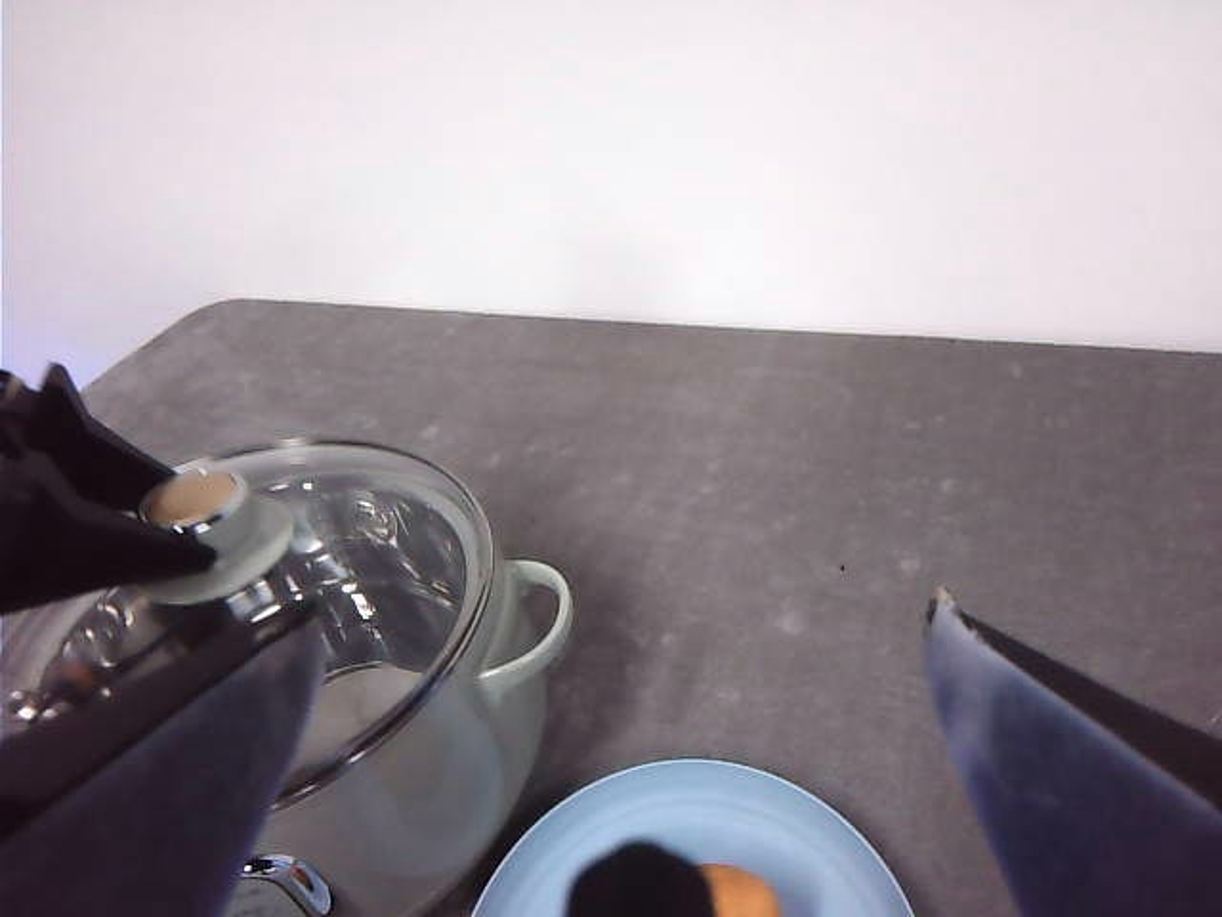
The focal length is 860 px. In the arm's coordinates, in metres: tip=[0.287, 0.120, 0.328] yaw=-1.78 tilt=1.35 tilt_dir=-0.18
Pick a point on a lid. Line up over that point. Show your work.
Lid: at (361, 575)
Spot straight below the gripper: below the picture
Error right in the picture: about -0.179 m
Error up in the picture: about 0.281 m
Picture right, in the arm's axes = (cos(yaw), sin(yaw)) = (cos(-1.78), sin(-1.78)) = (-0.208, -0.978)
Picture up, in the arm's axes = (-sin(yaw), cos(yaw)) = (0.978, -0.208)
Move = error right * picture right + error up * picture up = -0.179 * (-0.208, -0.978) + 0.281 * (0.978, -0.208) = (0.312, 0.117) m
New position = tip + move = (0.287, 0.120) + (0.312, 0.117) = (0.599, 0.237) m
Distance to move = sqrt(0.312^2 + 0.117^2) = 0.333 m
Lined up before moving (within 0.02 m)? 0.333 >= 0.02, so no
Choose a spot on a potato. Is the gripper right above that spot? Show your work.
Potato: at (737, 891)
Spot straight below the gripper: below the picture
Error right in the picture: about 0.021 m
Error up in the picture: about 0.098 m
Picture right, in the arm's axes = (cos(yaw), sin(yaw)) = (cos(-1.78), sin(-1.78)) = (-0.208, -0.978)
Picture up, in the arm's axes = (-sin(yaw), cos(yaw)) = (0.978, -0.208)
Move = error right * picture right + error up * picture up = 0.021 * (-0.208, -0.978) + 0.098 * (0.978, -0.208) = (0.091, -0.041) m
New position = tip + move = (0.287, 0.120) + (0.091, -0.041) = (0.378, 0.079) m
Distance to move = sqrt(0.091^2 + (-0.041)^2) = 0.100 m
Lined up (within 0.02 m)? 0.100 >= 0.02, so no
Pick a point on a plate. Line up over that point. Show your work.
Plate: at (575, 860)
Spot straight below the gripper: below the picture
Error right in the picture: about -0.054 m
Error up in the picture: about 0.141 m
Picture right, in the arm's axes = (cos(yaw), sin(yaw)) = (cos(-1.78), sin(-1.78)) = (-0.208, -0.978)
Picture up, in the arm's axes = (-sin(yaw), cos(yaw)) = (0.978, -0.208)
Move = error right * picture right + error up * picture up = -0.054 * (-0.208, -0.978) + 0.141 * (0.978, -0.208) = (0.149, 0.023) m
New position = tip + move = (0.287, 0.120) + (0.149, 0.023) = (0.436, 0.143) m
Distance to move = sqrt(0.149^2 + 0.023^2) = 0.151 m
Lined up before moving (within 0.02 m)? 0.151 >= 0.02, so no
